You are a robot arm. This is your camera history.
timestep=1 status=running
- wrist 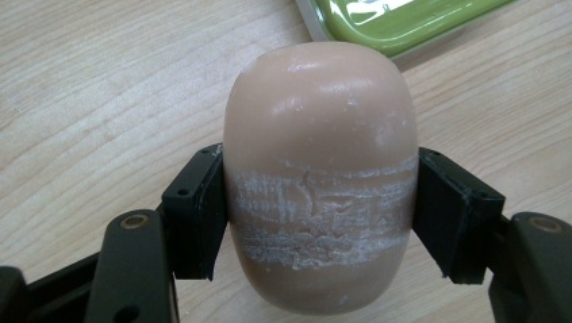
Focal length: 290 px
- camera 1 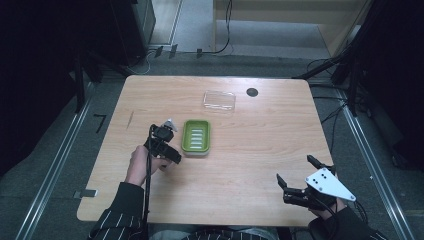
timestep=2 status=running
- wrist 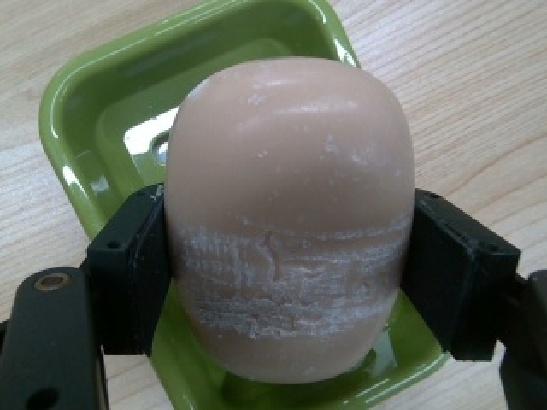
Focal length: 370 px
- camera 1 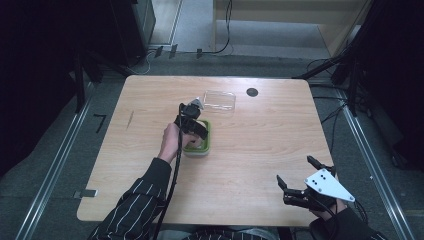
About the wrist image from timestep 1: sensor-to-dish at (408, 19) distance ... 10.0 cm
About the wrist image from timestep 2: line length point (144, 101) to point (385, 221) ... 8.6 cm
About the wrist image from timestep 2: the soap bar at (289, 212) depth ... 6.6 cm
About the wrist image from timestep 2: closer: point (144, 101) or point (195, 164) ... point (195, 164)
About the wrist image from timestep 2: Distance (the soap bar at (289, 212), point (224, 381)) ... 8.2 cm
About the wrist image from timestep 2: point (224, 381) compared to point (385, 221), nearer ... point (385, 221)
